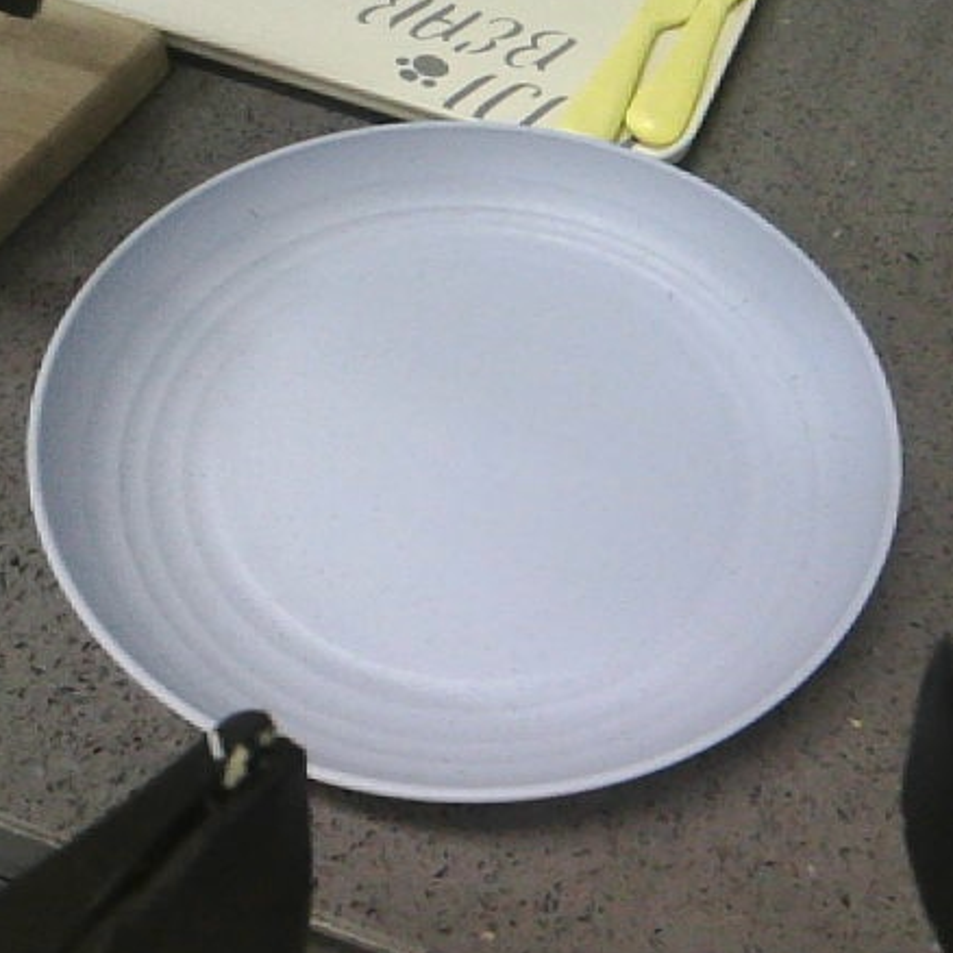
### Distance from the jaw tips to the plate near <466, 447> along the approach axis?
199 mm

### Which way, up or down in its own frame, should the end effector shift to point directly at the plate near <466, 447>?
down

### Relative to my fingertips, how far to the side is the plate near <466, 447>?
37 mm left

